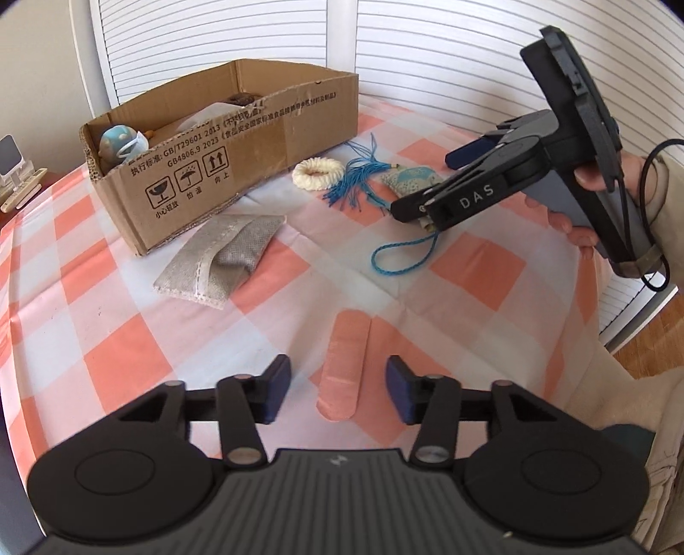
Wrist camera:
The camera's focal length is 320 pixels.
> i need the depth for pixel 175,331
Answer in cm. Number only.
18.0
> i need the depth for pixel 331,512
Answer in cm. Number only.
4.4
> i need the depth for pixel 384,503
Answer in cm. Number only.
4.6
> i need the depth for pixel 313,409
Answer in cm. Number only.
15.4
